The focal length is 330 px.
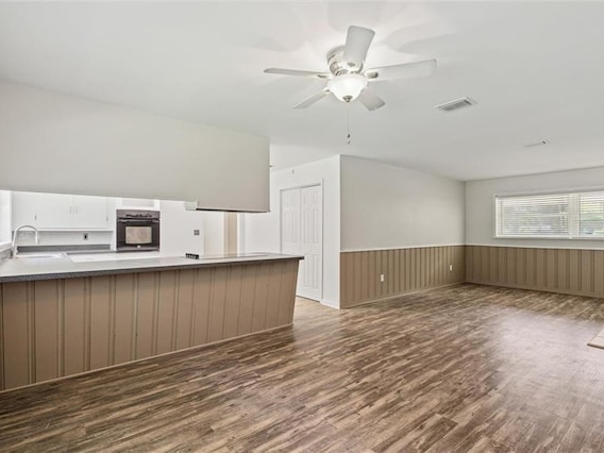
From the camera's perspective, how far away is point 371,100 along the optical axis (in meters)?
2.40

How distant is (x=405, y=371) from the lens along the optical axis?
2.85 meters

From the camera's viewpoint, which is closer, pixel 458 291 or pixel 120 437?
pixel 120 437

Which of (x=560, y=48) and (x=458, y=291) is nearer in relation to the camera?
(x=560, y=48)

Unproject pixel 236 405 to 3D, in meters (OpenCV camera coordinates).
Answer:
(-0.46, 1.26, 2.30)

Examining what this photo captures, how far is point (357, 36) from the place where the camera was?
1.72 m

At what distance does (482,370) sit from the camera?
2.88 meters

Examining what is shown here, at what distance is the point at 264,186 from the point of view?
4.26 meters

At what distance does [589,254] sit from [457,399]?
5.65 m

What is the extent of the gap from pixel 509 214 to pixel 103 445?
790 cm

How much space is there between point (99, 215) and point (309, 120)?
12.9 ft

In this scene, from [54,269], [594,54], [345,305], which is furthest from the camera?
[345,305]

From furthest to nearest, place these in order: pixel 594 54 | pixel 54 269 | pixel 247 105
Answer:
pixel 247 105 → pixel 54 269 → pixel 594 54

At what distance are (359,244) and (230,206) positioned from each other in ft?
8.00

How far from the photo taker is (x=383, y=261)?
5835 millimetres

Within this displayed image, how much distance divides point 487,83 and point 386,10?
137 centimetres

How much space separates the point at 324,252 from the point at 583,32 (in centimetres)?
404

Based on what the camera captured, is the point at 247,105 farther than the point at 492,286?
No

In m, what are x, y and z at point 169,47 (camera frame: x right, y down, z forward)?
(-0.88, -1.19, 2.18)

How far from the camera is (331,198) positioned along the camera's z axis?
5.31 meters

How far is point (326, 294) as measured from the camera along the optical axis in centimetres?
541

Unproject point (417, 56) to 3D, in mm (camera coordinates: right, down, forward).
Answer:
(799, -1174, 2257)

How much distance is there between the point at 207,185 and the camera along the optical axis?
3779 millimetres
